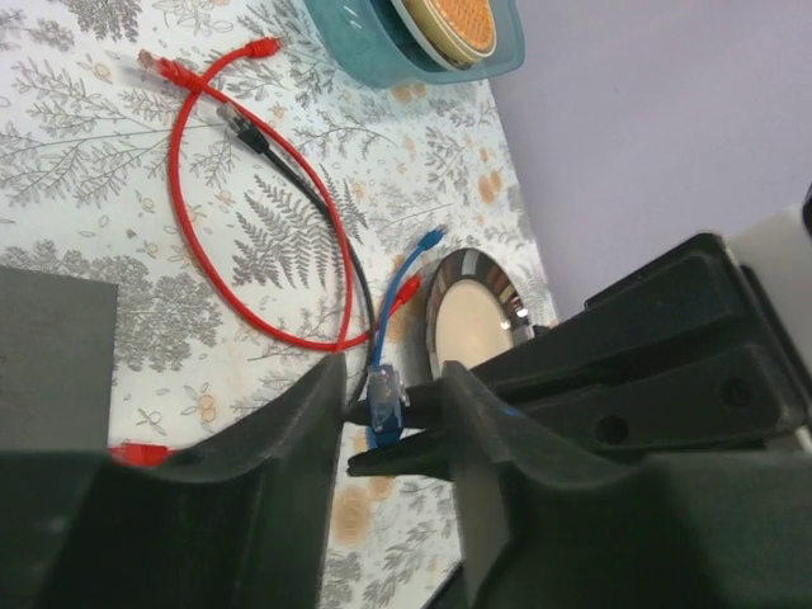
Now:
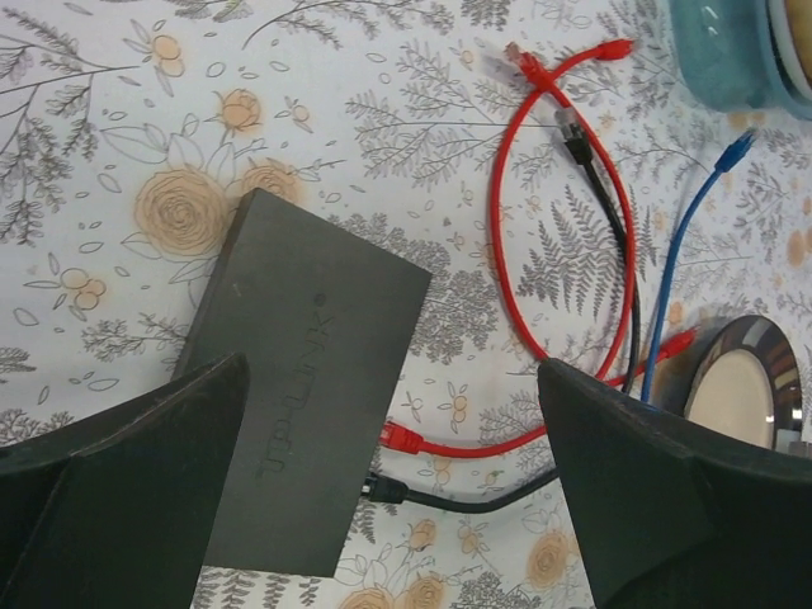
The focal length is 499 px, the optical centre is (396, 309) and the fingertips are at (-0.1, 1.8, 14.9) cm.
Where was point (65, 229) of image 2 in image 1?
out of view
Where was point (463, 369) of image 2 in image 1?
[198, 369]
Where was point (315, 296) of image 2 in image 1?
out of view
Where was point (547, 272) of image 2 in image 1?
[260, 257]
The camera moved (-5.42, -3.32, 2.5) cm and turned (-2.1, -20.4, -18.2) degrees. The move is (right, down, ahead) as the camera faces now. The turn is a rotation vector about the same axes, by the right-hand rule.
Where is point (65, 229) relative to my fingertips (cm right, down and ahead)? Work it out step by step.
Same point in image 1: out of view, so can't triangulate
Depth by eye ≈ 19.9 cm
Right of the camera ≈ -13.4 cm
Down from the camera ≈ -3.2 cm
From the fingertips = (right, down, depth) − fingertips = (-13.4, -3.2, 19.9) − (-0.1, 1.8, 14.9) = (-13.3, -5.0, 5.0) cm
Is that point where the fingertips would close? no
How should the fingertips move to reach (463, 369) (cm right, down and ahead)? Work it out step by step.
Same point in image 1: (198, 369)
Lens distortion: small
With the camera's turn undone = (198, 369) rotated by (2.1, 20.4, 18.2) degrees = (377, 314)
Parallax in x = 377 − 463 = -86 px
Pixels from centre = 377 − 396 = -19 px
Depth = (focal length × move right − pixels from centre × move ahead) / parallax = (499 × (-5.42) − (-19) × 2.5) / (-86) = (-2704.58 − (-47.5)) / (-86) = -2657.08 / (-86) = 30.9 cm
Right of the camera = (x − centre x) × depth / focal length = (463 − 396) × 30.9 / 499 = 4.1 cm
Down from the camera = (y − centre y) × depth / focal length = (369 − 309) × 30.9 / 499 = 3.7 cm
From the fingertips = (right, down, depth) − fingertips = (4.1, 3.7, 30.9) − (-0.1, 1.8, 14.9) = (4.2, 1.9, 16.0) cm
Is that point where the fingertips would close? no
